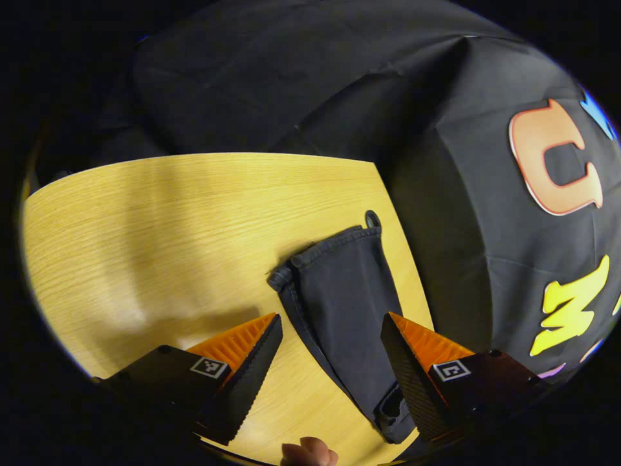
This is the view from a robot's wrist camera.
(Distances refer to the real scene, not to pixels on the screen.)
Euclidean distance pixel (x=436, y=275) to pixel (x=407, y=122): 44.5 cm.
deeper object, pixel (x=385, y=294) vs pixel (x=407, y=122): Pixel (x=407, y=122).
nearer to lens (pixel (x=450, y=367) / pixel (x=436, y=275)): Pixel (x=450, y=367).
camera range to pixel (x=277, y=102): 45.4 cm.
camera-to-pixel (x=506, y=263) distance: 31.4 cm.
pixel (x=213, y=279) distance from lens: 14.8 cm.
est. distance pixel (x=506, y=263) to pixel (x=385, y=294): 33.5 cm.
